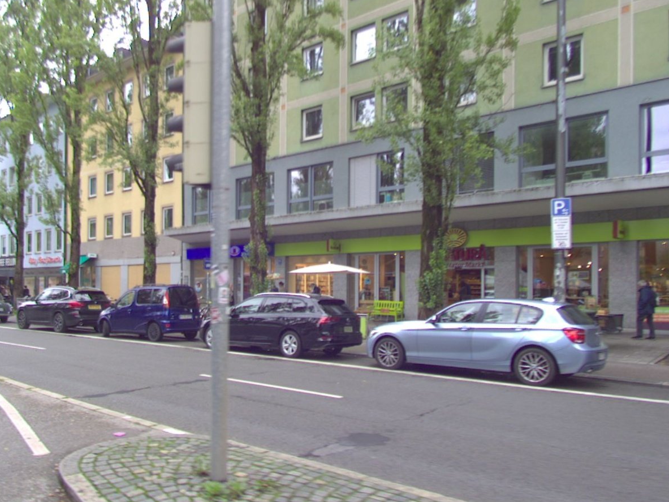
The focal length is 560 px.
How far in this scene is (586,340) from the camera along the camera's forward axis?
31.5 feet

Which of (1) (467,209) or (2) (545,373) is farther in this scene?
(1) (467,209)

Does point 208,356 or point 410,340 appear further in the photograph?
point 208,356

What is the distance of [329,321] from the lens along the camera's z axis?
40.6ft

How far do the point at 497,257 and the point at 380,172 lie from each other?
765 centimetres

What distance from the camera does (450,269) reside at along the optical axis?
16700 mm

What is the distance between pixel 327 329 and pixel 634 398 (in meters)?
5.86

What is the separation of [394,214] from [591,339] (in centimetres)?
1288

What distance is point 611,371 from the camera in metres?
10.6

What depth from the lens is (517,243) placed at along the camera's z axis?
69.0 ft

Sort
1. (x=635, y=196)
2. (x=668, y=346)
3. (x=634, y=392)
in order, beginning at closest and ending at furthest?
(x=634, y=392)
(x=668, y=346)
(x=635, y=196)

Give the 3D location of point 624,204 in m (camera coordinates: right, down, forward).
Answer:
(8.83, -1.37, 18.84)

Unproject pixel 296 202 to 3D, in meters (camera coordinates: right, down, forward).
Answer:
(-1.93, -2.27, 27.47)

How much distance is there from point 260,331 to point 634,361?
26.9ft

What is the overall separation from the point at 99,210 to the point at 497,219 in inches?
1099

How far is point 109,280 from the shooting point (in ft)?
121

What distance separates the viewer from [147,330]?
53.8 feet

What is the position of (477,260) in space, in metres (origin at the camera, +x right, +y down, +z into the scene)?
(5.17, 0.35, 21.63)

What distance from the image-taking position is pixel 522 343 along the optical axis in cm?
984

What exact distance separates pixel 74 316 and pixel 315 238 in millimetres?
11625

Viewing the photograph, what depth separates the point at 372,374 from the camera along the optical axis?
10542mm

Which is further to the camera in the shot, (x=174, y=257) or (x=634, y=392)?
(x=174, y=257)

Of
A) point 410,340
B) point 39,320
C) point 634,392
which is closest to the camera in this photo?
point 634,392
